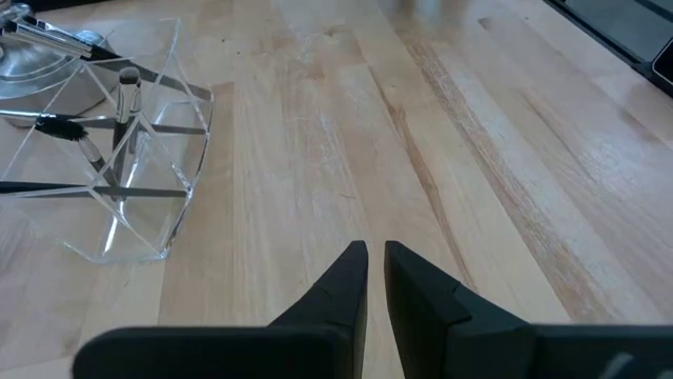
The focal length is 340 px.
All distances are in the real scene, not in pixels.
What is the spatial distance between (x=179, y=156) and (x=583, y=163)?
1.063 feet

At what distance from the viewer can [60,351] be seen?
0.20 metres

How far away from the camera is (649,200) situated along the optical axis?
0.23 m

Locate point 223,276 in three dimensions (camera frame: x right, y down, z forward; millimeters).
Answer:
(-75, 54, 221)

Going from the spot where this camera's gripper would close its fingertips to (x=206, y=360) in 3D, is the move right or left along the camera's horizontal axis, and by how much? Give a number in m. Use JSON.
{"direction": "left", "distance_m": 0.024}

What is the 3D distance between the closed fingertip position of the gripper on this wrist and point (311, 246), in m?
0.12

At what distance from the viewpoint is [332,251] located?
226mm

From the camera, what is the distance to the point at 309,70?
0.36 m

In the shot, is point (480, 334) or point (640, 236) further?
point (640, 236)

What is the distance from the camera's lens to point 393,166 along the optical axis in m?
0.27

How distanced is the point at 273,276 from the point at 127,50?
383 mm

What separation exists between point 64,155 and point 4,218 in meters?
0.07

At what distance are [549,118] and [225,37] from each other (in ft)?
1.21

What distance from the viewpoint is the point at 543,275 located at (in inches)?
7.99

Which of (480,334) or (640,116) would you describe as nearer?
(480,334)

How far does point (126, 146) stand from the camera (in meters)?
0.21

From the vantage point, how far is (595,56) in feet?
1.09

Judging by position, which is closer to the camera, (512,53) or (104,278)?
(104,278)

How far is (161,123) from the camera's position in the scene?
0.32 metres

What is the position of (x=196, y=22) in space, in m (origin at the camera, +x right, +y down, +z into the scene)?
(-0.192, -0.229, 0.454)

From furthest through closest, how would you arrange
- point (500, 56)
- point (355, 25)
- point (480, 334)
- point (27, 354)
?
1. point (355, 25)
2. point (500, 56)
3. point (27, 354)
4. point (480, 334)

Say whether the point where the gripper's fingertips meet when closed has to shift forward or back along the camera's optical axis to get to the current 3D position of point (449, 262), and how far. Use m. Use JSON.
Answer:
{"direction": "forward", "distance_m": 0.104}

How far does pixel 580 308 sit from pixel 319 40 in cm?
35.7

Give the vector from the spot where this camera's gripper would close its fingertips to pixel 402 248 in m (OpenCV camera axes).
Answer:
(0.008, -0.003, -0.011)

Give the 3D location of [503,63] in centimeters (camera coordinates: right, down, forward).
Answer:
(16.4, -12.9, 33.8)

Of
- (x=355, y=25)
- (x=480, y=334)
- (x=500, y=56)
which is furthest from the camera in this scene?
(x=355, y=25)

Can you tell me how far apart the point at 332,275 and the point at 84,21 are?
0.61m
